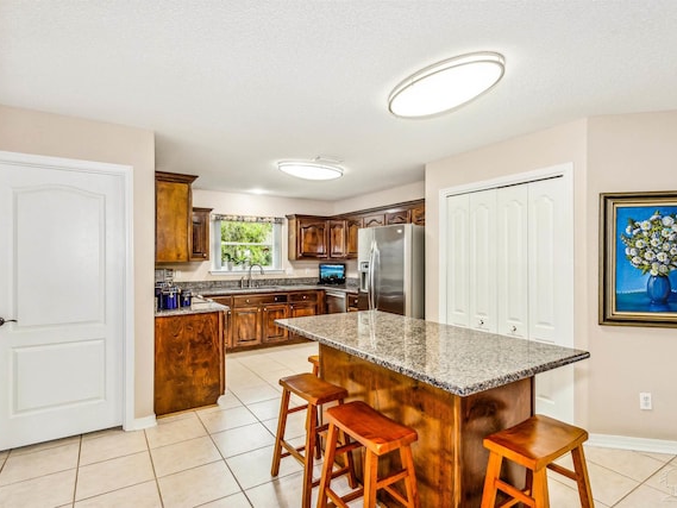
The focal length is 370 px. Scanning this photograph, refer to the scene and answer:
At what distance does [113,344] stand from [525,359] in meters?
2.99

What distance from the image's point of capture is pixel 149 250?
10.2ft

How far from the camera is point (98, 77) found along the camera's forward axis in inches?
87.9

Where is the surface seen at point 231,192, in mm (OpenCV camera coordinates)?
(-1744, -1011, 6026)

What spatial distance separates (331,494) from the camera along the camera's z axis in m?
1.83

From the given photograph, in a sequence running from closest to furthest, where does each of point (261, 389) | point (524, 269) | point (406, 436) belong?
point (406, 436)
point (524, 269)
point (261, 389)

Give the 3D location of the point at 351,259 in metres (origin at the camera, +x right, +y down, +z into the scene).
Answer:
(0.24, 0.11, 6.58)

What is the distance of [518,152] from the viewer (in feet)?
10.5

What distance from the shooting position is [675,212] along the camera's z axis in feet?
8.52

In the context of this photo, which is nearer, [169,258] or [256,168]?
[169,258]

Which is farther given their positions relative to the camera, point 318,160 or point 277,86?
point 318,160

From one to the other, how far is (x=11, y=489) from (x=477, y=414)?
2757 millimetres

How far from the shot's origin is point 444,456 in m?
1.69

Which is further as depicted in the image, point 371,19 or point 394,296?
point 394,296

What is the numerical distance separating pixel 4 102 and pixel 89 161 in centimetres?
59

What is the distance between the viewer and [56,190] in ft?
9.18

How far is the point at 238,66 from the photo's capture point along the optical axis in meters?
2.08

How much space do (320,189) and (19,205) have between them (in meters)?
3.77

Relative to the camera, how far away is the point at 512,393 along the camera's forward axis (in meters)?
1.83

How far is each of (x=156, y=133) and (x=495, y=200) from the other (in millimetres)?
3093

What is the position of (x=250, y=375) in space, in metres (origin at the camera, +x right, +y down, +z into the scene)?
(-1.06, 1.47, 4.46)

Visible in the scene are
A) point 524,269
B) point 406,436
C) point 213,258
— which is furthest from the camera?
point 213,258

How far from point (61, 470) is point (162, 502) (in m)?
0.88
